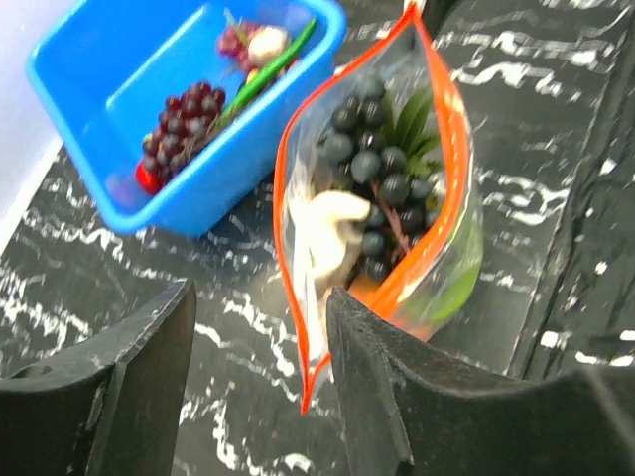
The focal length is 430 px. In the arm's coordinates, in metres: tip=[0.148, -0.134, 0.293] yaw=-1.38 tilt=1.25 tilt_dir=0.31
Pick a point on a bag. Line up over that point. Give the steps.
Bag: pixel (328, 227)
Spot straight below the gripper: (371, 362)
Gap right in the picture ~ 0.001 m
Gap up in the picture ~ 0.071 m
Picture right, in the arm's axes = (cos(yaw), sin(yaw)) = (cos(-1.38), sin(-1.38)) = (0.190, -0.982)
Picture up, in the arm's axes = (-sin(yaw), cos(yaw)) = (0.982, 0.190)
Move = gap right * picture right + gap up * picture up = 0.001 * (0.190, -0.982) + 0.071 * (0.982, 0.190) = (0.070, 0.013) m
New position = tip + move = (0.148, -0.134) + (0.070, 0.013) = (0.218, -0.121) m
Length of the move = sqrt(0.070**2 + 0.013**2) = 0.071 m
Lined up before the move (within 0.02 m)? 0.071 >= 0.02, so no
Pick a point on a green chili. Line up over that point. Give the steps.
Green chili: pixel (264, 71)
Spot straight below the gripper: (371, 362)
Gap right in the picture ~ -0.074 m
Gap up in the picture ~ 0.291 m
Picture right, in the arm's axes = (cos(yaw), sin(yaw)) = (cos(-1.38), sin(-1.38)) = (0.190, -0.982)
Picture up, in the arm's axes = (-sin(yaw), cos(yaw)) = (0.982, 0.190)
Move = gap right * picture right + gap up * picture up = -0.074 * (0.190, -0.982) + 0.291 * (0.982, 0.190) = (0.272, 0.128) m
New position = tip + move = (0.148, -0.134) + (0.272, 0.128) = (0.420, -0.006) m
Length of the move = sqrt(0.272**2 + 0.128**2) = 0.301 m
Lined up before the move (within 0.02 m)? 0.301 >= 0.02, so no
